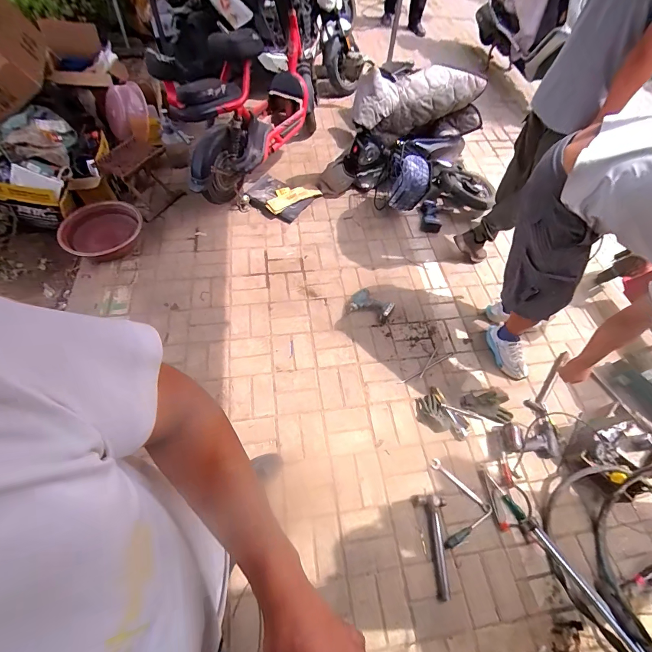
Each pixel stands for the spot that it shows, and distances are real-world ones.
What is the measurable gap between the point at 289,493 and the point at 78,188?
183.9 centimetres

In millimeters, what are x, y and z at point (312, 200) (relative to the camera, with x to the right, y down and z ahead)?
(-80, -758, 2005)

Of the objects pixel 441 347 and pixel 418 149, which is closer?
pixel 441 347

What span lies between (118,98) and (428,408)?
244.4 centimetres

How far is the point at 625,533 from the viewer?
1265 millimetres

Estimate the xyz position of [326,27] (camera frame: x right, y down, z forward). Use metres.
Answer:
(0.004, -1.979, 2.197)

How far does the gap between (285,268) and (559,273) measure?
1235 mm

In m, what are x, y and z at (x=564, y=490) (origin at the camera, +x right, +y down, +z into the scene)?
(0.939, 0.649, 1.305)

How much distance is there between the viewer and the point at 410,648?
1.052m

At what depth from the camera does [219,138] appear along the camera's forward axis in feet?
5.305

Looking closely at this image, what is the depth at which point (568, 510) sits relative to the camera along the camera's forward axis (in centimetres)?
128.7

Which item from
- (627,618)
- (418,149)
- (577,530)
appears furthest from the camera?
(418,149)

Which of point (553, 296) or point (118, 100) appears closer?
point (553, 296)

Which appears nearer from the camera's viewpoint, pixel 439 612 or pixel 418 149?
pixel 439 612

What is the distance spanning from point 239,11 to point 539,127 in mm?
1819

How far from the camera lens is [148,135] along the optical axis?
207.1 cm

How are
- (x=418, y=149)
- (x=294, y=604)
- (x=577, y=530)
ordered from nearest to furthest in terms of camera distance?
(x=294, y=604), (x=577, y=530), (x=418, y=149)

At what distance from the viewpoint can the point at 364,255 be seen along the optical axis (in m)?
1.900

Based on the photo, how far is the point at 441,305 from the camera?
1.752 meters

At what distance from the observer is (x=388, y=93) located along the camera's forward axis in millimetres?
1656

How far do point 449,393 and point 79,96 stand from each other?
2629 millimetres

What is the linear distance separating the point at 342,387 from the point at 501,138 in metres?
2.143

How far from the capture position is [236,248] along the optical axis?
6.071ft
